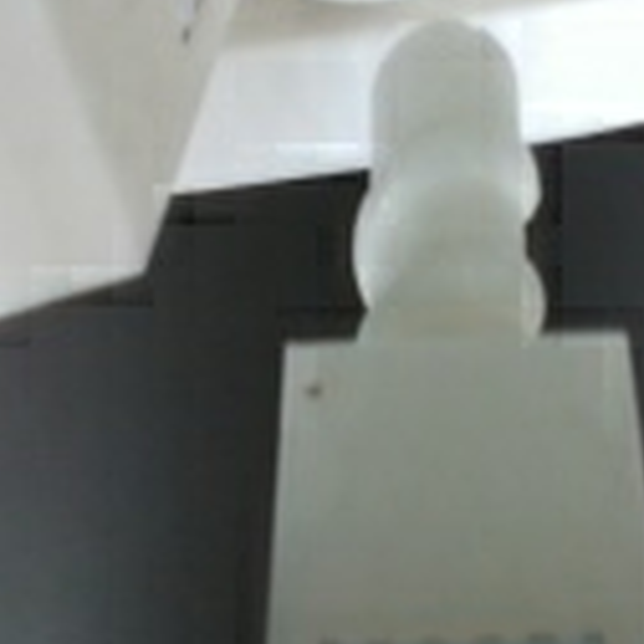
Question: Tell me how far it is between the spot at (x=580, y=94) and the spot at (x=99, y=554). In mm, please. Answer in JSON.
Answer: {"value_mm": 197}

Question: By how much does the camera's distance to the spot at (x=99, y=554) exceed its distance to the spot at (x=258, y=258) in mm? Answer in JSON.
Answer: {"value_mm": 64}

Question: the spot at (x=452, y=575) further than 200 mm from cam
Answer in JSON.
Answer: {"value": false}

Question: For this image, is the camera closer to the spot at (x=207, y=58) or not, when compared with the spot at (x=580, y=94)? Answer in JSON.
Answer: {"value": true}

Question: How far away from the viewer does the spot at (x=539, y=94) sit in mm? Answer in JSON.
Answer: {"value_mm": 160}

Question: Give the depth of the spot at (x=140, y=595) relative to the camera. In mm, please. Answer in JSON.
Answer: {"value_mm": 301}

